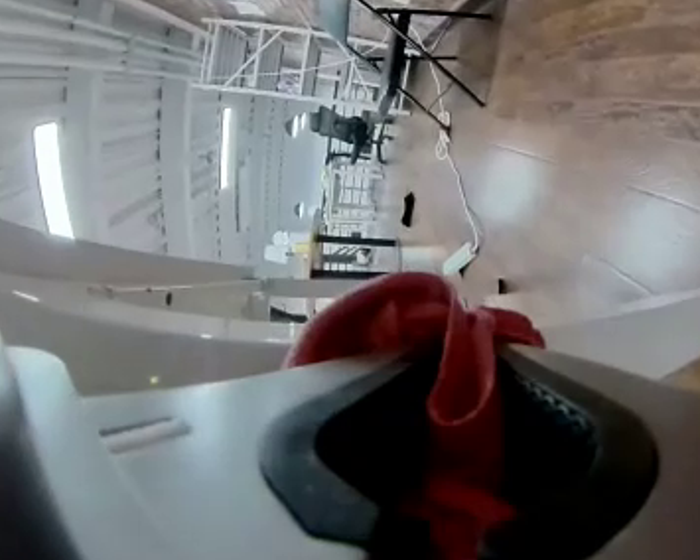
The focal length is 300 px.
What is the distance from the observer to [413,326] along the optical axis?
0.376 ft

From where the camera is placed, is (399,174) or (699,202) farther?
(399,174)

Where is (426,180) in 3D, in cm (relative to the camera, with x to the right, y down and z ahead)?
(46.9, -63.2, 180.6)

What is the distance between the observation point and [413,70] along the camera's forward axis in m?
2.27

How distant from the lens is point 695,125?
20.3 centimetres

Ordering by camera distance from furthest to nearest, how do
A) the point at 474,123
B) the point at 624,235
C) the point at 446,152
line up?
the point at 446,152 → the point at 474,123 → the point at 624,235

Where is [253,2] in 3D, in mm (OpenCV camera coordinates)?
(-861, -1787, 1613)

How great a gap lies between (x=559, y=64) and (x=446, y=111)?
98.3cm

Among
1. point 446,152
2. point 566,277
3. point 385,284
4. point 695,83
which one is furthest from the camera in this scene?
point 446,152

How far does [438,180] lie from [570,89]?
3.527 feet

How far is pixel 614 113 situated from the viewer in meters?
0.36

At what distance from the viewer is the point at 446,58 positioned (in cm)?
129.2

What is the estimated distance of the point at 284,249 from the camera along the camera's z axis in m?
2.64

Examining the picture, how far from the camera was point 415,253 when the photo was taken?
2.04 meters

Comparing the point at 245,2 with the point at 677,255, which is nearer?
the point at 677,255

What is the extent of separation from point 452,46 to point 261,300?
1.68 m

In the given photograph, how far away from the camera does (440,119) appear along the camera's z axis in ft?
4.81

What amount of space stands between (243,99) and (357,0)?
13.038ft

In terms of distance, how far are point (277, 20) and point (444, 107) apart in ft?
5.73

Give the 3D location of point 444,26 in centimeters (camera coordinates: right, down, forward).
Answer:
(46.8, -156.1, 136.5)

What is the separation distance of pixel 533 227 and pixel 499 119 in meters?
0.46

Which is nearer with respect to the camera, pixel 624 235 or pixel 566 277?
pixel 624 235

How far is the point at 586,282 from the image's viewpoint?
1.675 feet
